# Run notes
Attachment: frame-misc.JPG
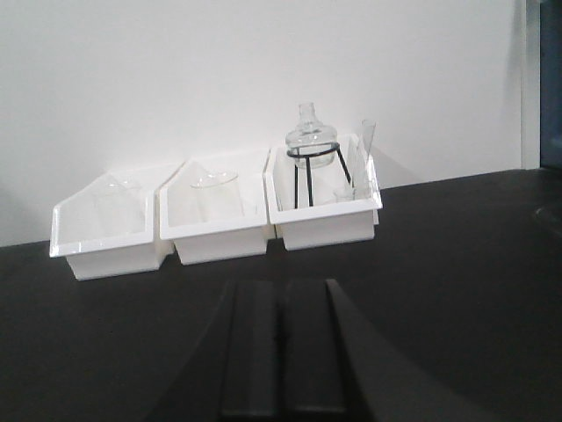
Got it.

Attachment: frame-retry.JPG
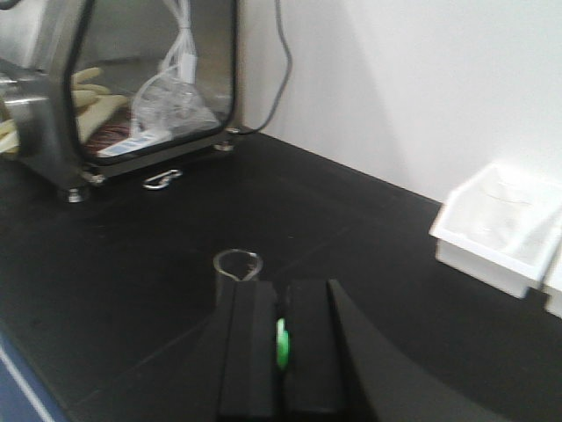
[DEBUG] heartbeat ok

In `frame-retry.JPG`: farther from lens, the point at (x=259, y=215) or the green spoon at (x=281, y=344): the point at (x=259, y=215)
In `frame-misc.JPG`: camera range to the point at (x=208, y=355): 3.3 in
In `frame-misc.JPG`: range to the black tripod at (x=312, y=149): 24.7 in
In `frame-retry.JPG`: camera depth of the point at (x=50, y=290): 23.1 in
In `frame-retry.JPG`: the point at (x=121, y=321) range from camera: 21.5 in
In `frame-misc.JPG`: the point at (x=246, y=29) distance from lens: 29.0 in
